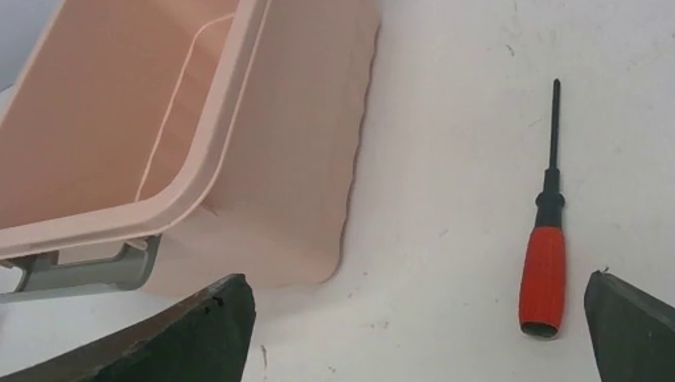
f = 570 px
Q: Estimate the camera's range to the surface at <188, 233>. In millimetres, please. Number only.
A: 296
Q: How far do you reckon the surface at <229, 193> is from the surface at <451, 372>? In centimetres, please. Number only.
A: 14.8
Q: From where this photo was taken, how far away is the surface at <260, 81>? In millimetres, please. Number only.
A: 312
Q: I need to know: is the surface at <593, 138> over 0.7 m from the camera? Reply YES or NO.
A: NO.
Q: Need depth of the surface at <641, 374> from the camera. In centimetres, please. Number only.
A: 10.4
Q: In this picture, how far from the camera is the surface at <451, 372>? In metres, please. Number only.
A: 0.298
